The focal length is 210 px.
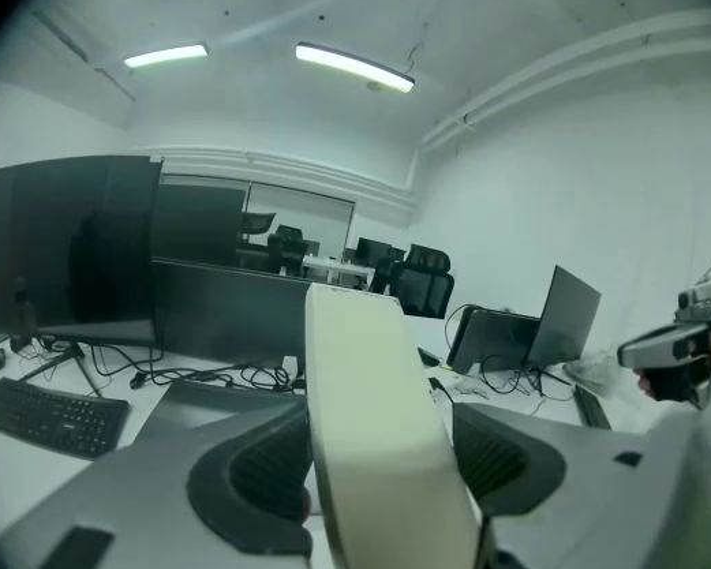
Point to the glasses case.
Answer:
[375,470]

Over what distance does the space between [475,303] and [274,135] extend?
3.576 metres

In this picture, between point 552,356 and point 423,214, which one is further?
point 423,214

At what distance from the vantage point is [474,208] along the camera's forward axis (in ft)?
6.755

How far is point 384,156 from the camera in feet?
9.795

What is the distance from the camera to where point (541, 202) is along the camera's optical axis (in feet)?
4.097

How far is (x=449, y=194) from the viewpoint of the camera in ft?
8.339

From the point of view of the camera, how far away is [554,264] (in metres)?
1.108

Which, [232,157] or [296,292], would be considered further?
[232,157]

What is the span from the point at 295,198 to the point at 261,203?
596mm

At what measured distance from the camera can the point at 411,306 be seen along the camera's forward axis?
4.723 ft

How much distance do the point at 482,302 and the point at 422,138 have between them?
2717mm

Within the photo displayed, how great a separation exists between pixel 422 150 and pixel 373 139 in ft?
2.633

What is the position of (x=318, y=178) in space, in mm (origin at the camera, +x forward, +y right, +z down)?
(3106, -606, -1690)

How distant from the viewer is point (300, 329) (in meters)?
0.502

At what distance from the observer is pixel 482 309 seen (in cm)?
58.5

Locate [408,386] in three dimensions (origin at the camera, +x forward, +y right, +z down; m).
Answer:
(0.086, 0.024, 0.048)

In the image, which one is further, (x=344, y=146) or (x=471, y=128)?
(x=344, y=146)
